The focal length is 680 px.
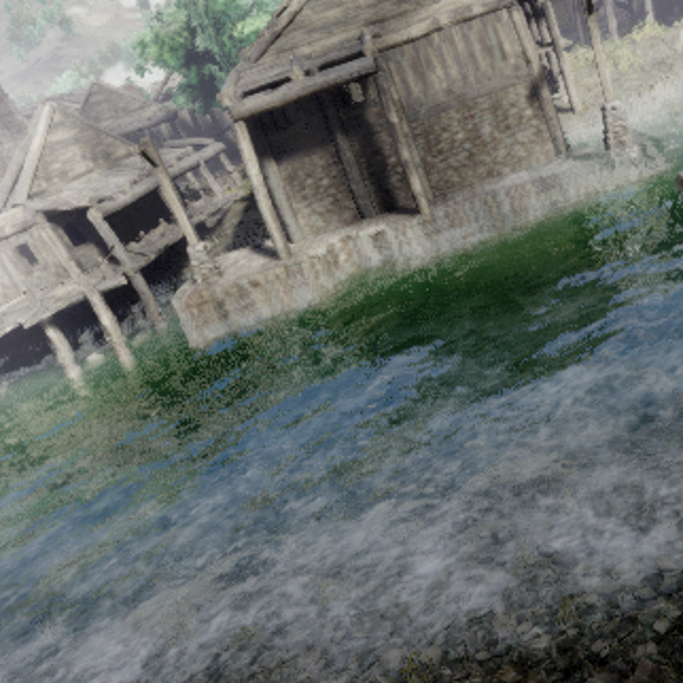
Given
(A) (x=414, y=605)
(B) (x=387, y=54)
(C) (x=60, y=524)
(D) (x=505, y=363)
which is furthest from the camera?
(B) (x=387, y=54)

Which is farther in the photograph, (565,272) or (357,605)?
(565,272)

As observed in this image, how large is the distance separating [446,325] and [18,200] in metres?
17.8

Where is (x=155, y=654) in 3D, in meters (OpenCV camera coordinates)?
(-2.09, 3.71, 9.26)

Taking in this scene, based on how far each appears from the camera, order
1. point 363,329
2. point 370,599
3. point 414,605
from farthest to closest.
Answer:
1. point 363,329
2. point 370,599
3. point 414,605

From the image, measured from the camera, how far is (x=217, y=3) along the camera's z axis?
4139 cm

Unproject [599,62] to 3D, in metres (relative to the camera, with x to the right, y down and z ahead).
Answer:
(7.83, -8.52, 18.87)

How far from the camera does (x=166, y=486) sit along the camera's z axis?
575 inches

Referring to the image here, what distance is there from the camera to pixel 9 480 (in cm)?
1926

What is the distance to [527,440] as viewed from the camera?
10080 mm

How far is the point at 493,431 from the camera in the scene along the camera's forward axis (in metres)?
10.8

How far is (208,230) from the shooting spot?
110 ft

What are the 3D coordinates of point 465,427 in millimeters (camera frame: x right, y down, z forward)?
(2140, 1405, 11364)

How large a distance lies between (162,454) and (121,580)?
4.63m

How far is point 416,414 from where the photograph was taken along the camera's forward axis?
12.6m

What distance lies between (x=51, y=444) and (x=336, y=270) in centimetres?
915

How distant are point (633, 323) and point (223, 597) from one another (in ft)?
26.7

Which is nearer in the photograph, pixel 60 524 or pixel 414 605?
pixel 414 605

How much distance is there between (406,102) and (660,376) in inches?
592

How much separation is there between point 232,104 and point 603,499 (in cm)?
1685

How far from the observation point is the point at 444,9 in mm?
20671

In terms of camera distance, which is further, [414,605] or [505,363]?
[505,363]

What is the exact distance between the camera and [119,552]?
508 inches
